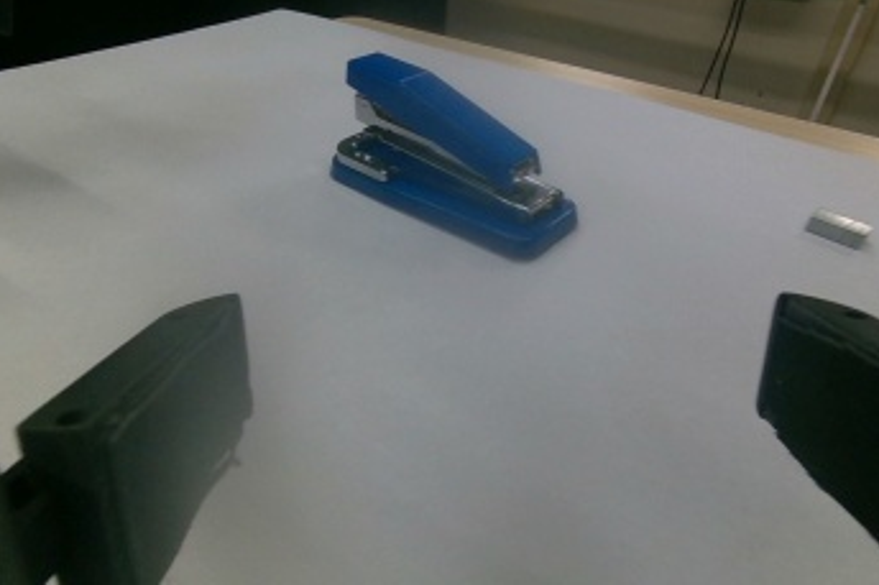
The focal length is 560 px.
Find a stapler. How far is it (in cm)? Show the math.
Location: (433, 159)
Opposite edges: (427, 222), (477, 107)
Size in pixels = sqrt((477 - 427)^2 + (222 - 107)^2) = 125 px
Physical size: about 5.8 cm
Depth = focal length * physical size / size in pixels = 560 * 5.8 / 125 = 26.0 cm
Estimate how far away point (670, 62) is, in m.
1.373
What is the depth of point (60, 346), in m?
0.201
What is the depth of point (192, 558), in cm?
14.3
